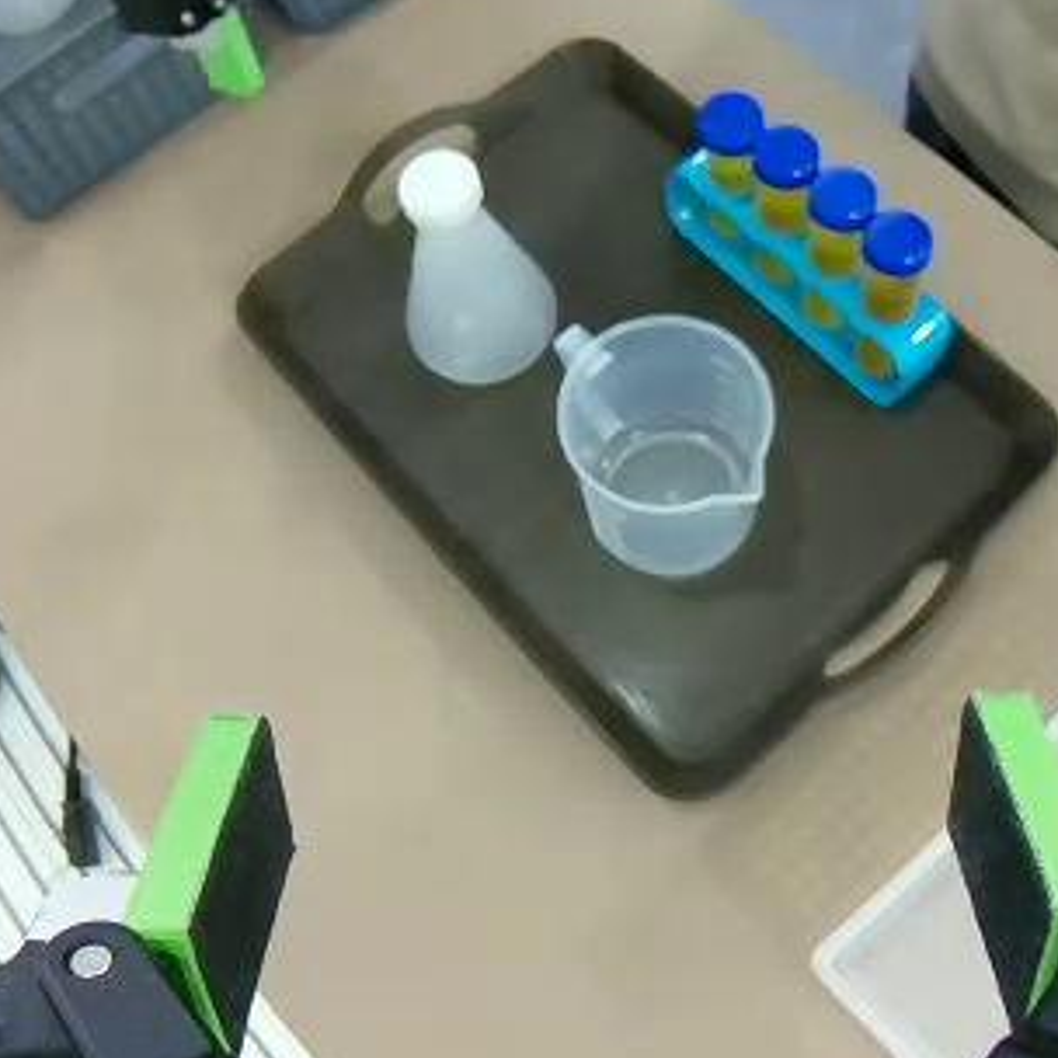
The physical width of the white conical flask near column 478, row 301 comes out to 67 millimeters.
The distance of the white conical flask near column 478, row 301 from the tray near column 694, row 673 is about 217 millimeters.
The distance between the lens and the white conical flask near column 478, row 301 is 643 millimeters.
